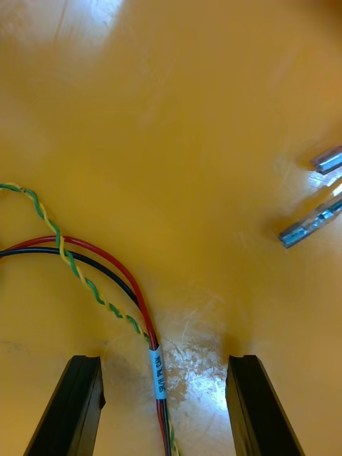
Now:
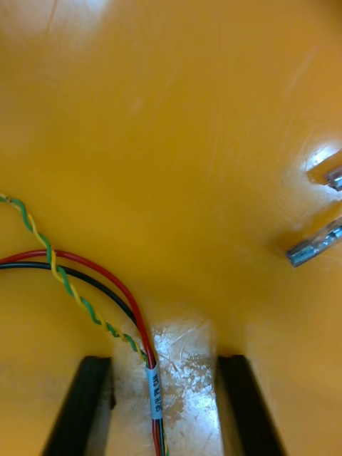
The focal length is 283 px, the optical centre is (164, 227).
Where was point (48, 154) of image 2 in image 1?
[57, 148]
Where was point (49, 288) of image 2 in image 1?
[59, 272]
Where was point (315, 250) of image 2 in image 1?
[305, 231]
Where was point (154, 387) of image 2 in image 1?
[157, 368]
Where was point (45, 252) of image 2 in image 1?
[55, 238]
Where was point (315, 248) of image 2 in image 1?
[305, 229]
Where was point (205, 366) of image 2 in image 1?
[206, 349]
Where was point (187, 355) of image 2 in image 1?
[189, 338]
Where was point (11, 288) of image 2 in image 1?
[25, 273]
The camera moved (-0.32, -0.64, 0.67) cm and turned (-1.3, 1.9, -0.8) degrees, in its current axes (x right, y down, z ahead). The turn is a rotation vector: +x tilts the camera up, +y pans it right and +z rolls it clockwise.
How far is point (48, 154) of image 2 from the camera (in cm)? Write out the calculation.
Match in image 1: (57, 148)
Lens distortion: small
Without the rotation = (57, 148) rotated by (1.3, -1.9, 0.8) degrees = (47, 138)
Disparity in y = 138 - 154 = -16 px
Pixels from centre = 138 - 227 = -89 px
Depth = (focal length × move down - pixels from centre × move ahead) / disparity = (283 × (-0.64) - (-89) × 0.67) / (-16) = (-181.12 - (-59.63)) / (-16) = -121.49 / (-16) = 7.6 cm
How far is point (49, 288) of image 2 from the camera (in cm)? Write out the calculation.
Match in image 1: (59, 272)
Lens distortion: small
Without the rotation = (59, 272) rotated by (1.3, -1.9, 0.8) degrees = (48, 264)
Disparity in y = 264 - 288 = -24 px
Pixels from centre = 264 - 227 = 37 px
Depth = (focal length × move down - pixels from centre × move ahead) / disparity = (283 × (-0.64) - 37 × 0.67) / (-24) = (-181.12 - 24.79) / (-24) = -205.91 / (-24) = 8.6 cm
